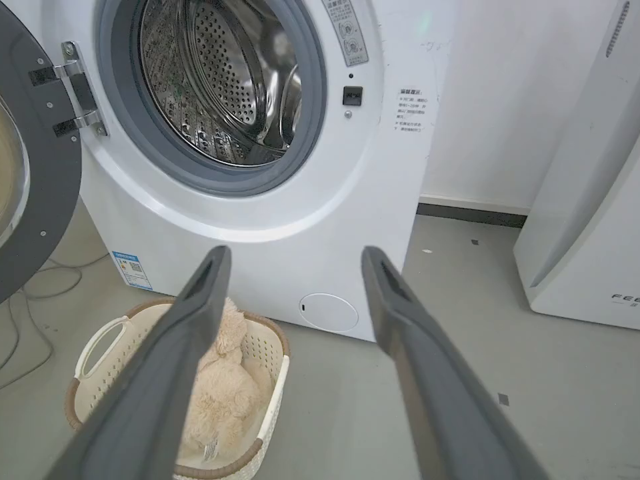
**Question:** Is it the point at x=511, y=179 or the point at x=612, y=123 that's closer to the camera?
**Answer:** The point at x=612, y=123.

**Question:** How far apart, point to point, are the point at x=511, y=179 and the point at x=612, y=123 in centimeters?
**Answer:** 38.6 cm.

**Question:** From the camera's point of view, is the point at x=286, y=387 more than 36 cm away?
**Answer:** Yes.

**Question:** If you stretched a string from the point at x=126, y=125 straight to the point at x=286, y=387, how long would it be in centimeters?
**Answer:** 53.0 cm.

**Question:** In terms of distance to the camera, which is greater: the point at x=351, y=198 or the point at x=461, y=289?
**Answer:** The point at x=461, y=289.

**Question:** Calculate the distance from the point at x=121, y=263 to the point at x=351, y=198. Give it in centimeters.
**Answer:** 55.6 cm.

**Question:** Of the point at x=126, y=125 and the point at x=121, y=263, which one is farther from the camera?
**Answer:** The point at x=121, y=263.

